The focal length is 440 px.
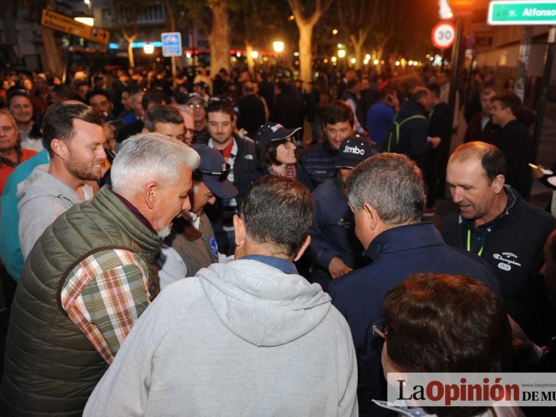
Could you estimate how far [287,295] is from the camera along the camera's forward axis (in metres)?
1.46

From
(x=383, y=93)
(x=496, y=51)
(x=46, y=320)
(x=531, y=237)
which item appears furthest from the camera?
(x=496, y=51)

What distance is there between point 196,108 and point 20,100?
8.01 feet

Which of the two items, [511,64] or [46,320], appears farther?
[511,64]

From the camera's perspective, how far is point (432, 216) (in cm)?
814

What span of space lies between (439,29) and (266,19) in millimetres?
22853

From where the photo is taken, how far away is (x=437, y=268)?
2.07 m

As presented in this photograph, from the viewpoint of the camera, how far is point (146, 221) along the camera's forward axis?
2.06 metres

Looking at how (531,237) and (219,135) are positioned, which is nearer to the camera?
(531,237)

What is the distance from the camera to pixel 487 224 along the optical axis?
300 cm

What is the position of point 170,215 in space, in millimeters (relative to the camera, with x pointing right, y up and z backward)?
(-532, -36, -2204)

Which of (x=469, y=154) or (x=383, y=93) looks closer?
(x=469, y=154)

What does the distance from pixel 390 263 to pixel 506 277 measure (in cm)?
131

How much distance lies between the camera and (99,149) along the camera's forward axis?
10.8 ft

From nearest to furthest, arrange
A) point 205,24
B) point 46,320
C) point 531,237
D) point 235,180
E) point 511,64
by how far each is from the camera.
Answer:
point 46,320
point 531,237
point 235,180
point 205,24
point 511,64

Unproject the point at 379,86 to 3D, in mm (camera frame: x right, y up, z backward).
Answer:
(3807, 4551, -16325)

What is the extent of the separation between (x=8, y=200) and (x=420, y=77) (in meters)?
10.9

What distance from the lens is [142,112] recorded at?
729 centimetres

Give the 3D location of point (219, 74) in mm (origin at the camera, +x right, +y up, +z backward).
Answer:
(-2240, 5157, -16970)

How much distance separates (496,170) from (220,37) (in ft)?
59.0

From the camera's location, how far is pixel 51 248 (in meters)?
1.88

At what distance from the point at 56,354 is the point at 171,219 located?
77 centimetres

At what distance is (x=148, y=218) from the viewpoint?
6.98 ft
